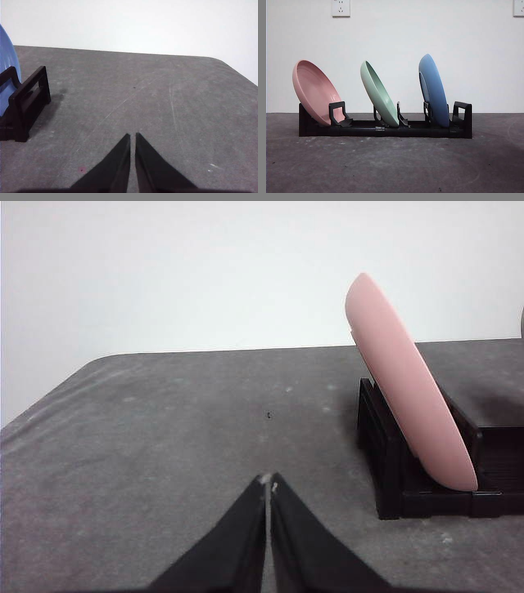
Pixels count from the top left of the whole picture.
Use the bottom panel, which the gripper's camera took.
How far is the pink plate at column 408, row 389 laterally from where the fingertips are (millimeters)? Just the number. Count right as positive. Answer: 86
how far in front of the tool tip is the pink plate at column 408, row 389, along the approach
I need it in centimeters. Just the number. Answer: 11.2
